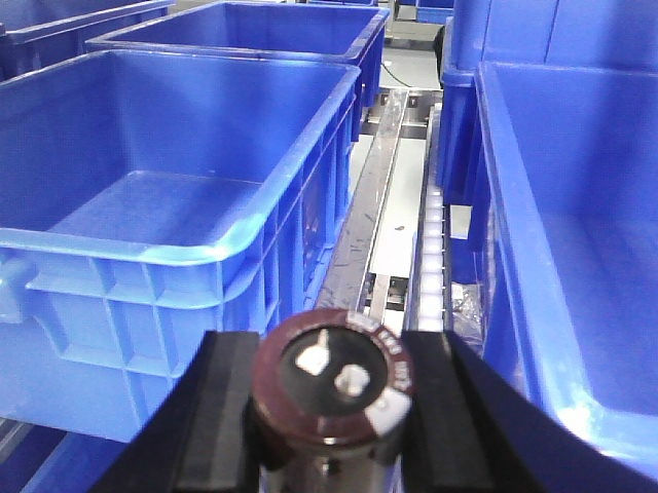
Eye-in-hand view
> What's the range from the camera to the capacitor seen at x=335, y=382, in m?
That's 0.085 meters.
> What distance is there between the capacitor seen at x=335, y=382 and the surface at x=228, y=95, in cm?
The distance is about 56.9 centimeters.
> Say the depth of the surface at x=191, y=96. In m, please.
0.618 meters from the camera.
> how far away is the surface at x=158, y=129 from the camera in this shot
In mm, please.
The surface at x=158, y=129 sits about 647 millimeters away.
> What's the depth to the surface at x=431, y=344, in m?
About 0.104 meters.
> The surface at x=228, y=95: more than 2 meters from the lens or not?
No
